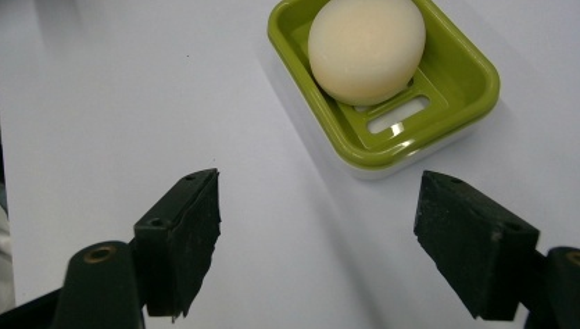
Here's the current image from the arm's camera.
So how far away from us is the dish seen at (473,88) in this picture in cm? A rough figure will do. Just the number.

16

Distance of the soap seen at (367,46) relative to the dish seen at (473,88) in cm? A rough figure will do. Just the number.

6

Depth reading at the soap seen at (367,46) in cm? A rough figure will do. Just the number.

16

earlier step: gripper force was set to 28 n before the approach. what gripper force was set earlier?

the gripper force was set to 28 n.

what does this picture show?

a robot gripper's two dark jaws are over a white surface, with a round cream object sitting in a green dish near the top.

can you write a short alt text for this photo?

dark gripper jaws near a green dish holding a rounded, cream-coloured object.

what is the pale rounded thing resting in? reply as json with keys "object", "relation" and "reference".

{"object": "pale rounded thing", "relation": "in", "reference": "green dish"}

